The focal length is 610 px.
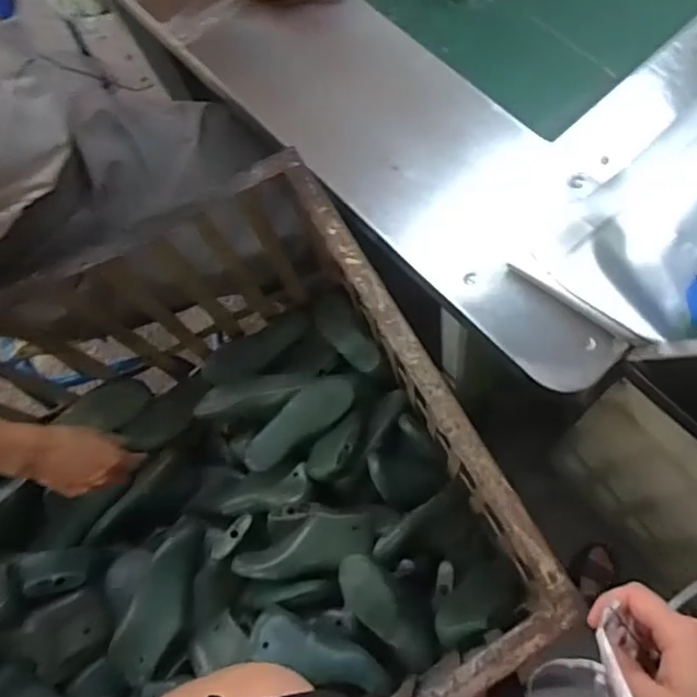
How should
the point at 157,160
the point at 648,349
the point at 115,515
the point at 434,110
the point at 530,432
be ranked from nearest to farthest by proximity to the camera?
the point at 648,349 < the point at 434,110 < the point at 157,160 < the point at 115,515 < the point at 530,432

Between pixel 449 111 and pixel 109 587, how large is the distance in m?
0.83

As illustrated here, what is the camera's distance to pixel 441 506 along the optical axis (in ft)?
3.13

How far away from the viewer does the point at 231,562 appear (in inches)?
37.26

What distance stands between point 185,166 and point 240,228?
0.14m

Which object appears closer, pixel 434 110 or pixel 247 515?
pixel 434 110

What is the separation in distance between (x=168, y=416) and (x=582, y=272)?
0.73 metres

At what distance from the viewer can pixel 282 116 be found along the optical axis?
80.6 centimetres

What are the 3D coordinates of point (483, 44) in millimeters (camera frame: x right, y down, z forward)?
(197, -443, 842)

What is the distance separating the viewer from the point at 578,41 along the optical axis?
2.699 feet

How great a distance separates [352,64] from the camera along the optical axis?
836 mm

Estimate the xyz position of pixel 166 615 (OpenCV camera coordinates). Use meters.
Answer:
(-0.251, 0.376, 0.941)

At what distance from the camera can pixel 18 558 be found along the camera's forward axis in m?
0.95

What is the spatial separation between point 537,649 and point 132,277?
665mm

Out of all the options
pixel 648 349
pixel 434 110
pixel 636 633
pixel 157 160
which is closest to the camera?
pixel 636 633

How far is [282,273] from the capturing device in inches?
38.99

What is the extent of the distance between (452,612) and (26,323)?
66.7cm

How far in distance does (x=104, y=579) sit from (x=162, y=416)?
0.25 meters

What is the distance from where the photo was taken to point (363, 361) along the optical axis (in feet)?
3.38

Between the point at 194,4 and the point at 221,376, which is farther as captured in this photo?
the point at 221,376

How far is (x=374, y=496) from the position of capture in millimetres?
1009

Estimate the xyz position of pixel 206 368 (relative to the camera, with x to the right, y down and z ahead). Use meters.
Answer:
(-0.237, 0.032, 1.101)

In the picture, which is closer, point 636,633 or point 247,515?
point 636,633
